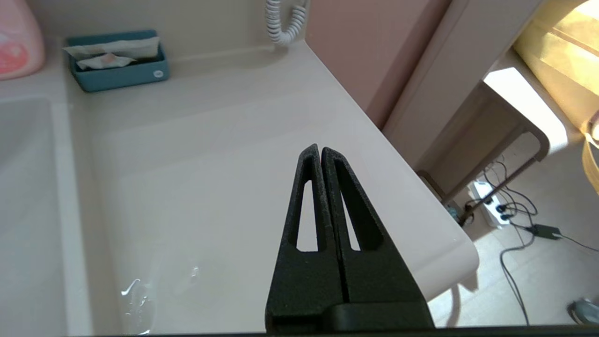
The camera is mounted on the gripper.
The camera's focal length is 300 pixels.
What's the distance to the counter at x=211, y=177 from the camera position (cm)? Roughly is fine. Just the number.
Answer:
36
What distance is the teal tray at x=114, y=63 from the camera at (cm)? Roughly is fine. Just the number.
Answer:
39
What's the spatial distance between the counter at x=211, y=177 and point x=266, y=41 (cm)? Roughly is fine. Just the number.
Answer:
29
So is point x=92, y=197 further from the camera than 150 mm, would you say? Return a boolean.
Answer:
True
